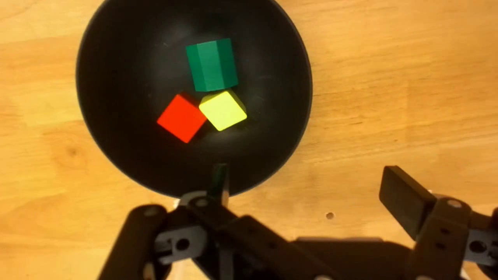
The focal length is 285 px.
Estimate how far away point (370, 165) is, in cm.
30.5
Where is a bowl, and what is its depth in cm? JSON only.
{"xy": [272, 128], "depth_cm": 26.0}
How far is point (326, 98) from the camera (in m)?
0.279
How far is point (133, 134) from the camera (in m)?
0.253
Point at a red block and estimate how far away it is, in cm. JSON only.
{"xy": [182, 118], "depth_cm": 25.5}
